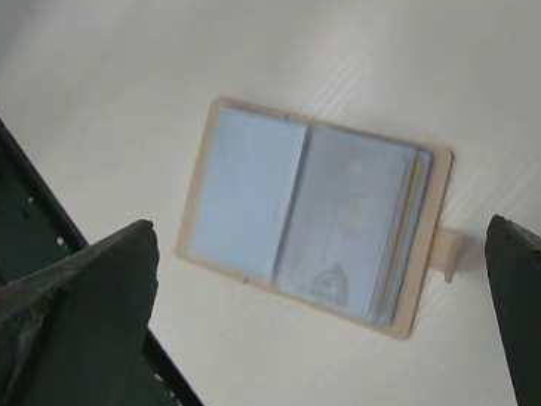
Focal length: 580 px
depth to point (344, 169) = 0.323 meters.
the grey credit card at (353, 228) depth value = 0.318 meters.
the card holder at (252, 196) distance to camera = 0.358 meters.
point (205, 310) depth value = 0.373 meters.
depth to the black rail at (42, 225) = 0.445 meters.
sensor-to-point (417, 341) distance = 0.305 meters.
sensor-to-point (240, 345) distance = 0.359 meters.
